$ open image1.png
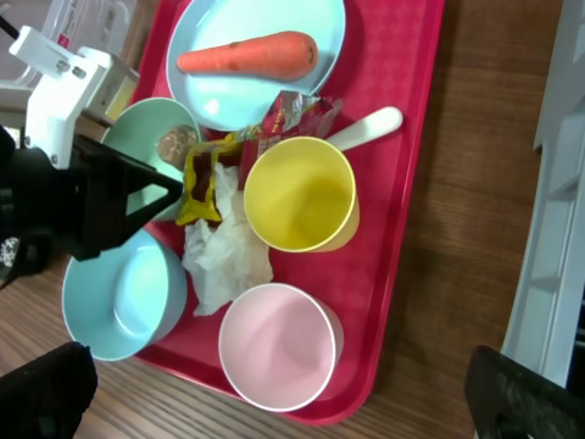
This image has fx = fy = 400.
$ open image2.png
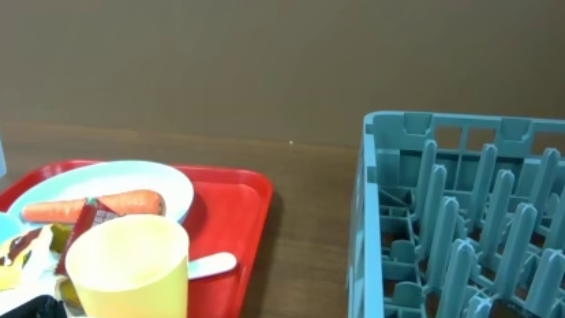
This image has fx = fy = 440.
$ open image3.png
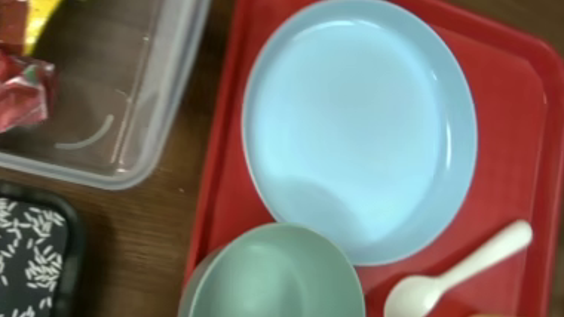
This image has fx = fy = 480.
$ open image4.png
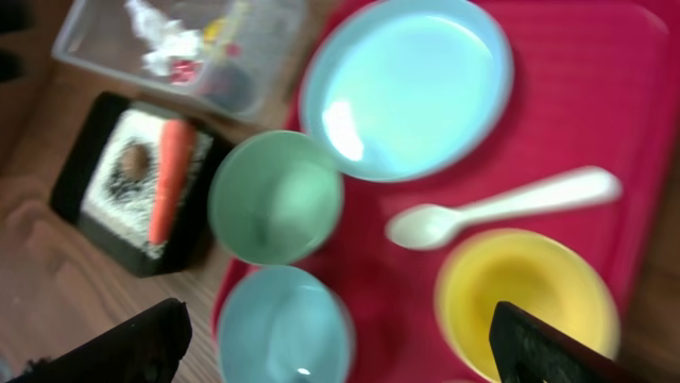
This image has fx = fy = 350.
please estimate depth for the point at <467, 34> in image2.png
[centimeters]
Roughly 54.2 centimeters.

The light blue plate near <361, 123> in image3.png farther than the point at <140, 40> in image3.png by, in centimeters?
Around 5.4 centimeters, I think.

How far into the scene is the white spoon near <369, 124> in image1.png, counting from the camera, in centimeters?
The depth is 32.8 centimeters.

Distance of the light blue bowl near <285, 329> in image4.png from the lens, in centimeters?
Roughly 31.6 centimeters from the viewpoint.

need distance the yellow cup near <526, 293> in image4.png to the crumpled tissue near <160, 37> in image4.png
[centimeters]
My estimate is 49.7 centimeters.

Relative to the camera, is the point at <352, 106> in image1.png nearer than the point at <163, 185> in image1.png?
nope

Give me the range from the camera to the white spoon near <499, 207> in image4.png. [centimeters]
Depth: 25.6 centimeters.

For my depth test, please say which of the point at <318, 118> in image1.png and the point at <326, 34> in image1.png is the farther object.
That's the point at <326, 34> in image1.png.

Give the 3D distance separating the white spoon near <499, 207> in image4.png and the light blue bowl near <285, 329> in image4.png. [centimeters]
Around 21.2 centimeters, point to point.

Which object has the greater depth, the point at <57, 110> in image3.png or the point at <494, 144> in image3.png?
Farther: the point at <494, 144> in image3.png

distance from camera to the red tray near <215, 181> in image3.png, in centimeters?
Depth: 31.0 centimeters.

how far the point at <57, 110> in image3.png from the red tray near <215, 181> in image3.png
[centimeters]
It comes to 10.6 centimeters.

